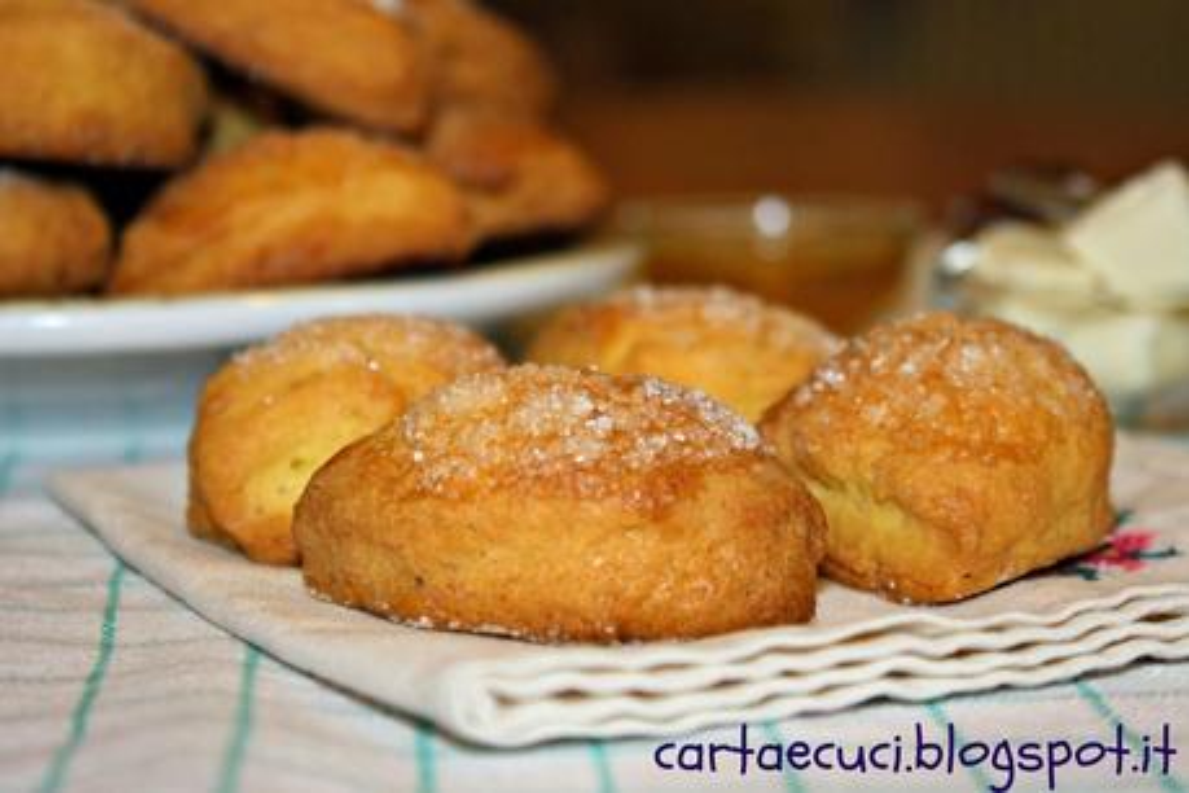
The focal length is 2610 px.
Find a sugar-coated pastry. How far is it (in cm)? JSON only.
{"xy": [563, 511], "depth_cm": 36.8}
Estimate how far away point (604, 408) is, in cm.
38.3
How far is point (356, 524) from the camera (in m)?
0.384
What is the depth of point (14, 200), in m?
0.519
